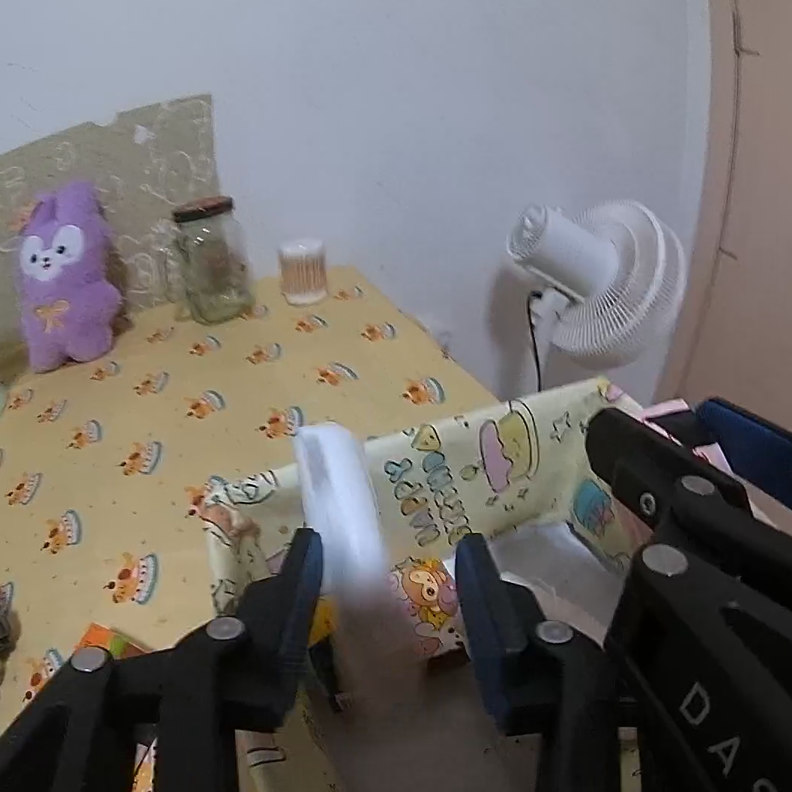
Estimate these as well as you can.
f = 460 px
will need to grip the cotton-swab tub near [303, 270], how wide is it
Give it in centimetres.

It measures about 5.6 centimetres.

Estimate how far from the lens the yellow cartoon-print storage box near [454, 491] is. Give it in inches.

Looks like 8.1 inches.

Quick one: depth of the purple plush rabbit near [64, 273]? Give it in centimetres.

The purple plush rabbit near [64, 273] sits about 41.4 centimetres away.

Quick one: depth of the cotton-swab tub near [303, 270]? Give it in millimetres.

I'd estimate 520 millimetres.

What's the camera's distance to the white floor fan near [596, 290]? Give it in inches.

Somewhere near 24.8 inches.

